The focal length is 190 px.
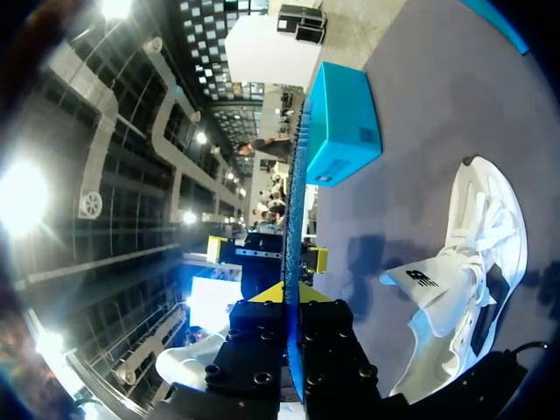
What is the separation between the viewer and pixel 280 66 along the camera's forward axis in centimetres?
412.2

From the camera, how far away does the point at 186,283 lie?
6428 mm

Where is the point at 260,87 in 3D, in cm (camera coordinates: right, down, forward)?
(-124.5, -496.2, 588.0)

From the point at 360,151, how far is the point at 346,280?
1.267 feet

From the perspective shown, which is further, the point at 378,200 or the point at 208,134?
the point at 208,134

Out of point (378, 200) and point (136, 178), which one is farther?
point (136, 178)

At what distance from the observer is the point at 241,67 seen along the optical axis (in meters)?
4.145

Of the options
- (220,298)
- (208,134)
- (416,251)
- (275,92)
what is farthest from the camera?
(208,134)

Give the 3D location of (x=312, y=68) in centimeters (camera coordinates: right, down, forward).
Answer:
(60.5, -429.9, 413.3)

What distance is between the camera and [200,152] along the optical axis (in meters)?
7.114

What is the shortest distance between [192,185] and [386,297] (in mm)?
8003

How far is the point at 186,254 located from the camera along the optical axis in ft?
21.364

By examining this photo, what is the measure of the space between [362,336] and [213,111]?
353.05 inches

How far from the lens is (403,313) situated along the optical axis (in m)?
0.265

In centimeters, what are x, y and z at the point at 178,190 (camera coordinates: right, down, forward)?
(-438.7, -95.6, 612.9)

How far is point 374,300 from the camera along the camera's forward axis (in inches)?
14.77

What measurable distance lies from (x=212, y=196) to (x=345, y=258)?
810.1 cm

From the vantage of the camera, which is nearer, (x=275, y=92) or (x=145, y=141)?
(x=145, y=141)

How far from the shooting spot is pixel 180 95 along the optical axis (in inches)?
197.56

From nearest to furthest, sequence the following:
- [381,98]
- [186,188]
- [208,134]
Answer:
1. [381,98]
2. [186,188]
3. [208,134]

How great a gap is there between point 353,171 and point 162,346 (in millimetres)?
8616

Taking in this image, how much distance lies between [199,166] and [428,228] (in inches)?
332.18

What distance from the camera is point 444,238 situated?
0.206 meters
